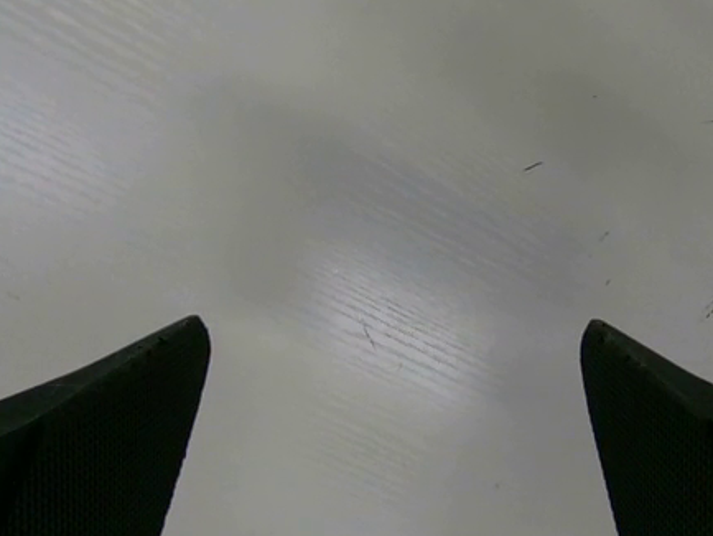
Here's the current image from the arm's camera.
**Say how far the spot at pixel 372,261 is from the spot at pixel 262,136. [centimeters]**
6.5 centimeters

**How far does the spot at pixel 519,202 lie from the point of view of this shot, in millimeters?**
252 millimeters

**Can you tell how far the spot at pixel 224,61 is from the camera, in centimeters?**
21.9 centimeters

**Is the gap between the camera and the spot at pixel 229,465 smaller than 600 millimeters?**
Yes

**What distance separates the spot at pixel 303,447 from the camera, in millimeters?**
302 millimeters

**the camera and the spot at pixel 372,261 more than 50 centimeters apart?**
No

